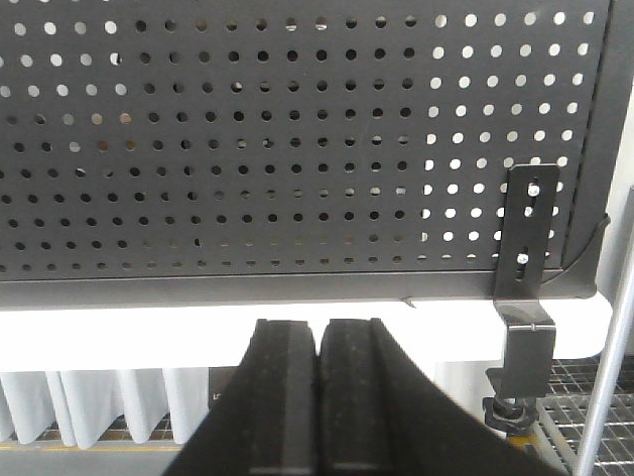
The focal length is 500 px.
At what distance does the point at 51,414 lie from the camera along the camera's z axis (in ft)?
4.210

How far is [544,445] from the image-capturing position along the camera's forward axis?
1.140 metres

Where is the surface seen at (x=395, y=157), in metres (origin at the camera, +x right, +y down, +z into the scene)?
(0.047, -0.048, 0.297)

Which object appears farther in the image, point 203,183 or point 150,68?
point 203,183

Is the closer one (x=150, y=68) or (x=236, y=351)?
(x=150, y=68)

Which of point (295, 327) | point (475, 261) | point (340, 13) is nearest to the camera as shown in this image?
point (295, 327)

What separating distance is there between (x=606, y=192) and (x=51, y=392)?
1260mm

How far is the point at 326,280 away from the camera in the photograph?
0.333 meters

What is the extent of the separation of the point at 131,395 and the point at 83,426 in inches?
5.57

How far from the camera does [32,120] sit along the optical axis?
287mm

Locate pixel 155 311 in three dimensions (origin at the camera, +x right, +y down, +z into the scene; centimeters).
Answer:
(-10.6, 4.8, 33.3)

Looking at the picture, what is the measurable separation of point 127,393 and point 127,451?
0.543 ft

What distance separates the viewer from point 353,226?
0.317 metres

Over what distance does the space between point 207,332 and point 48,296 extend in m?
0.111

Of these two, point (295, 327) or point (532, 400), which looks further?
point (532, 400)

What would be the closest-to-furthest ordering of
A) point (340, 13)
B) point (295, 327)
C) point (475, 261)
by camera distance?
point (295, 327)
point (340, 13)
point (475, 261)

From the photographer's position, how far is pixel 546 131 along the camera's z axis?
0.952 ft

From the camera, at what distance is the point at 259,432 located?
0.241ft

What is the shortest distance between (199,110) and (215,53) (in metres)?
0.033

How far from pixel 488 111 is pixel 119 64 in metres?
0.209

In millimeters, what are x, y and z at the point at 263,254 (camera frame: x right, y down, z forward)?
(-35, 11, 325)

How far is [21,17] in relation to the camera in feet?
0.869

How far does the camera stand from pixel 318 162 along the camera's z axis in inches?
11.73
